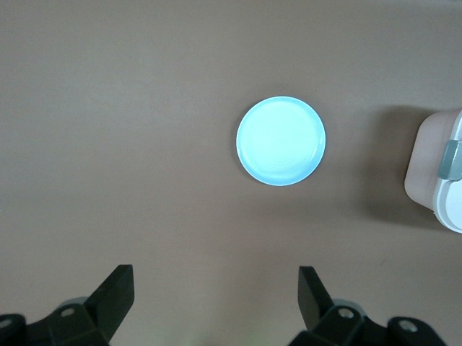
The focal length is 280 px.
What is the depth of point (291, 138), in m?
0.596
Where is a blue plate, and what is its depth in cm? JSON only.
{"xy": [281, 133], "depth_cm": 59.5}
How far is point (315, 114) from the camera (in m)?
0.572
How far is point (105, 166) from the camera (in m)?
0.610
